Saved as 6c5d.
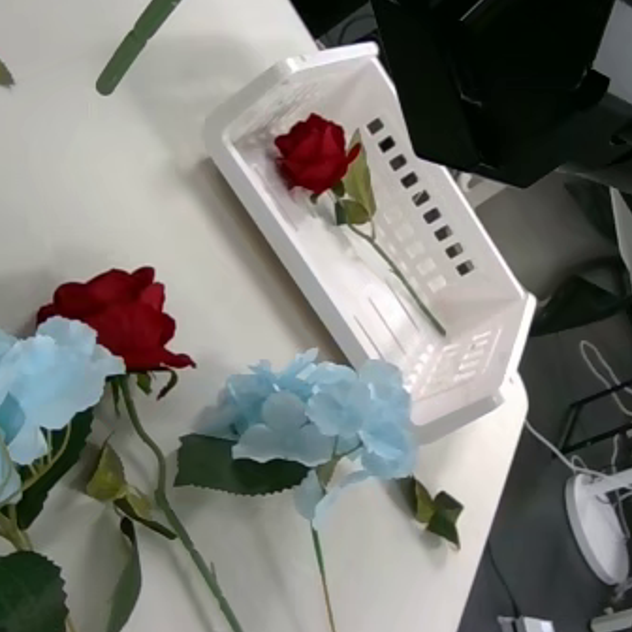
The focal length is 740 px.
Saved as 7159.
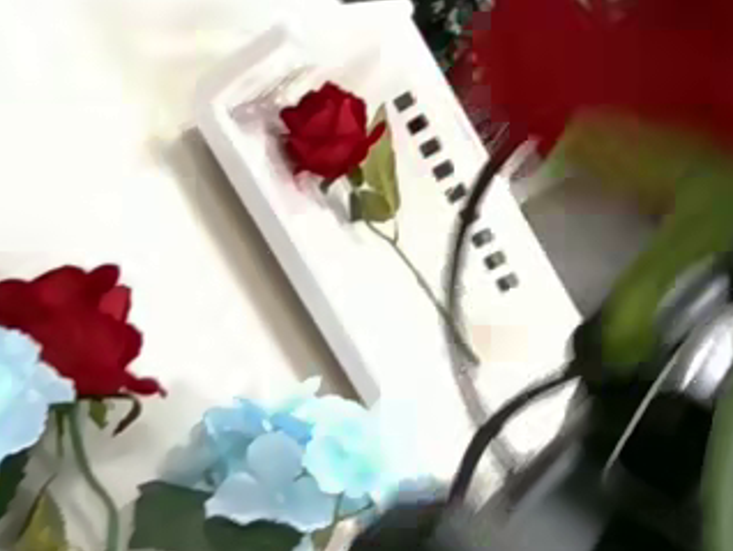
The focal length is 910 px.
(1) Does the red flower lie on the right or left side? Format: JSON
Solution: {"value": "left"}
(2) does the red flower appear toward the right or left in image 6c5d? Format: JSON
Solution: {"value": "left"}
